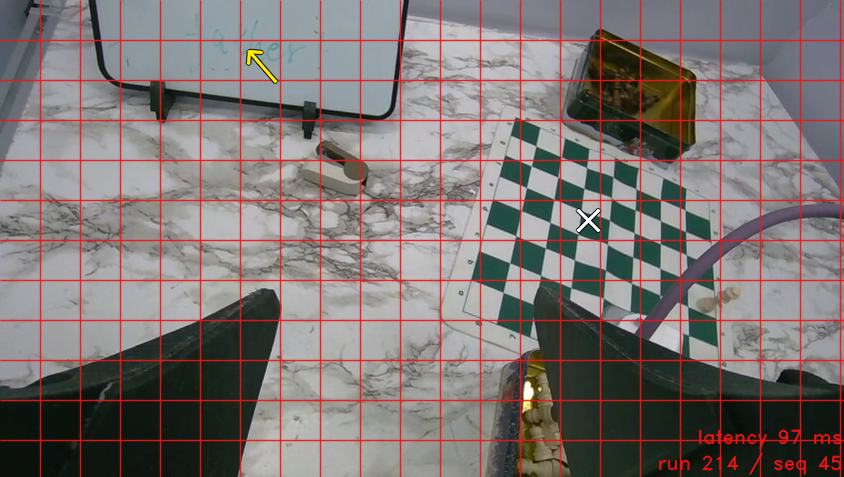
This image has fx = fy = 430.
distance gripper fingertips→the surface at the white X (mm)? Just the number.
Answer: 432
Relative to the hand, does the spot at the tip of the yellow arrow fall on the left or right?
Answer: left
